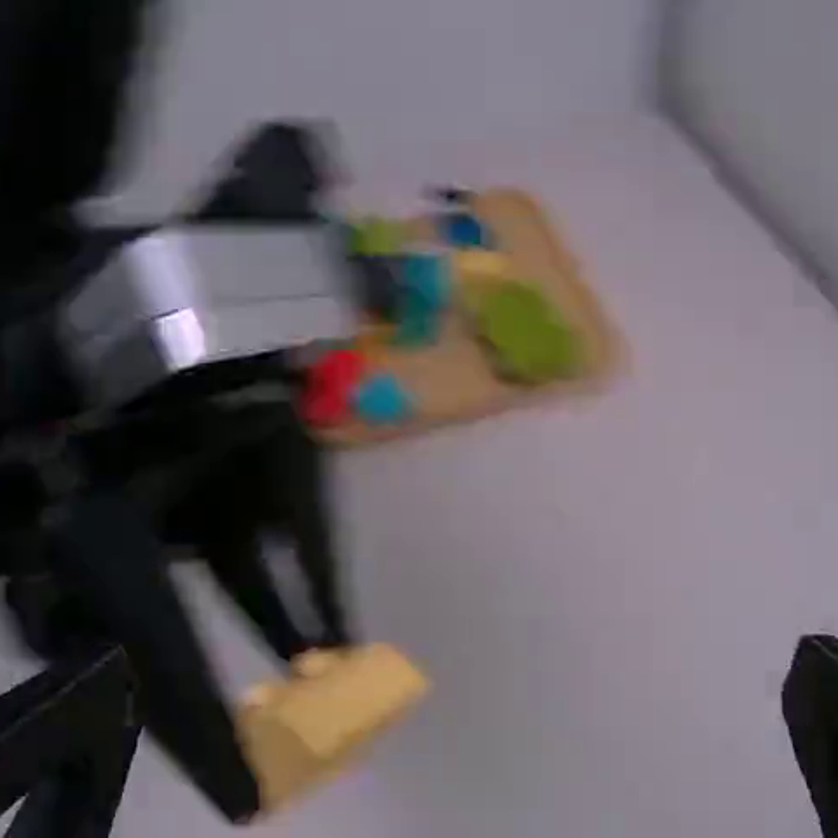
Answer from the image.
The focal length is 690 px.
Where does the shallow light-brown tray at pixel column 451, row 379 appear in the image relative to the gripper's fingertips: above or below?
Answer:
above
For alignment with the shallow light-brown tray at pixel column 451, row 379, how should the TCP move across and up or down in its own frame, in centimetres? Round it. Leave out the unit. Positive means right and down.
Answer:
(-1, 12)
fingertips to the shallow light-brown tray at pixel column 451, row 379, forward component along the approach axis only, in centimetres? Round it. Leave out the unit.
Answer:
42
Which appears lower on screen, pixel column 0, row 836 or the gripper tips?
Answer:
pixel column 0, row 836
